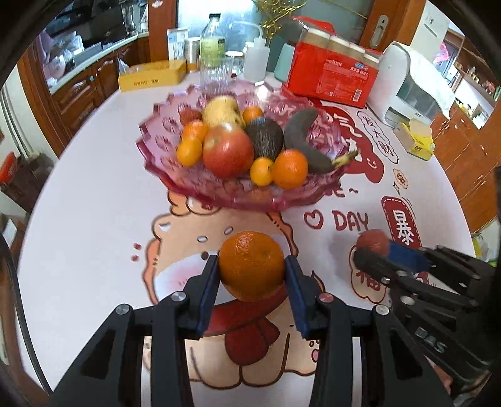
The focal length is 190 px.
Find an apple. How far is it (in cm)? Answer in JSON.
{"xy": [228, 150], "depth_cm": 20.6}
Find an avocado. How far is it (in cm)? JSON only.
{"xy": [265, 133], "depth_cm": 24.1}
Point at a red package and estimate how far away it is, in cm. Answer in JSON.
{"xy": [329, 68], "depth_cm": 34.8}
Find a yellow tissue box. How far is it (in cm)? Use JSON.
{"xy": [162, 72], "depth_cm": 35.5}
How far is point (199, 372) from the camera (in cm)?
14.0
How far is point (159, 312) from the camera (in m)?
0.063
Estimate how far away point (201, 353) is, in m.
0.151
